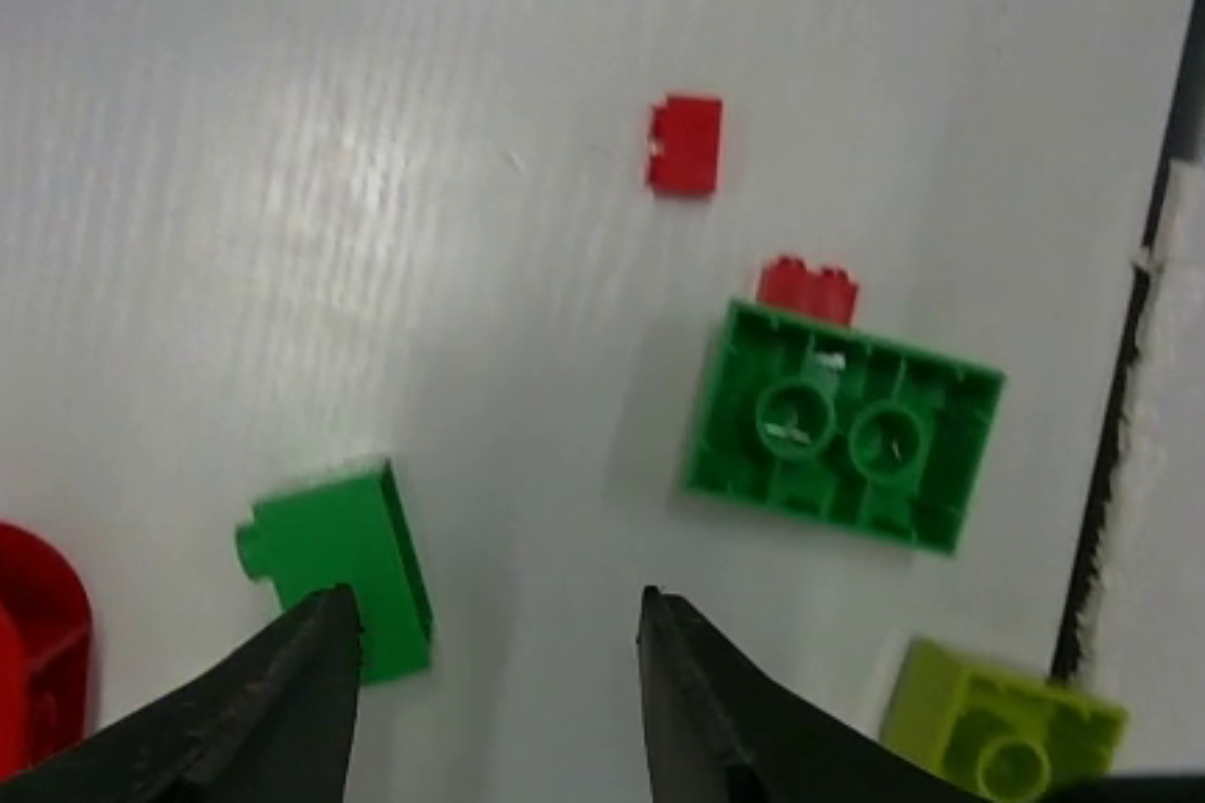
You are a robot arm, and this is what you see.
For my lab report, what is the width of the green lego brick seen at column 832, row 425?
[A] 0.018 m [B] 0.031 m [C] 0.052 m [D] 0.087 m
[B]
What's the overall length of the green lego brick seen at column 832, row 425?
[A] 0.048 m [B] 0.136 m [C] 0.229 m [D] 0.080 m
[A]
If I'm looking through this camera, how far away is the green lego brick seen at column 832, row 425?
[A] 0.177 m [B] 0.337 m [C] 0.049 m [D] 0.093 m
[A]
